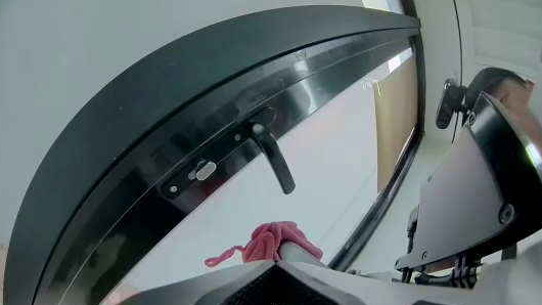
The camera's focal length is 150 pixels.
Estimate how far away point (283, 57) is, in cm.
18.6
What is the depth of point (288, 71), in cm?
20.2
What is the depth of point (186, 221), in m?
0.242
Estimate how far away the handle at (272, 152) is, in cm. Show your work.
Actual size ≈ 11.7 cm
Edges: (255, 123), (293, 189)
Apparent size = sqrt((293 - 255)^2 + (189 - 123)^2) = 76 px
Depth = focal length * actual size / apparent size = 150 * 11.7 / 76 = 23.1 cm
